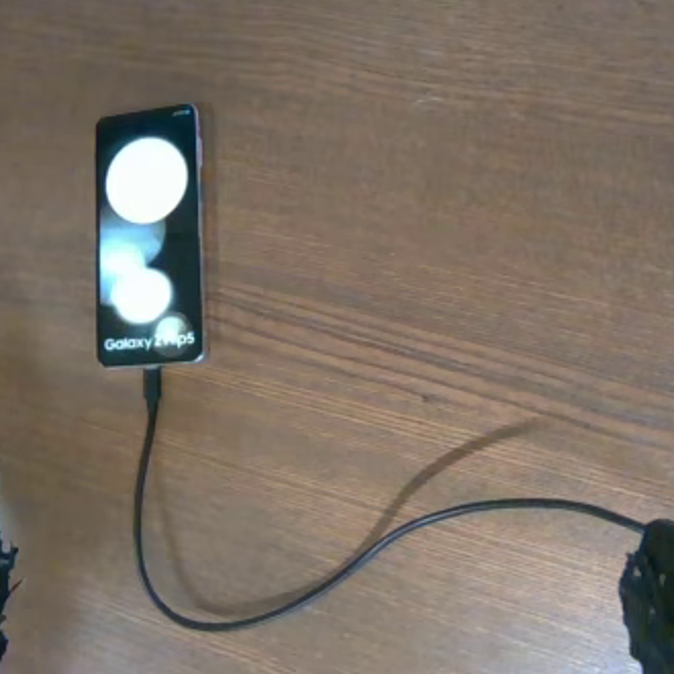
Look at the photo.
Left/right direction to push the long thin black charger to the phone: left.
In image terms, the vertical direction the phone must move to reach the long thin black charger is down.
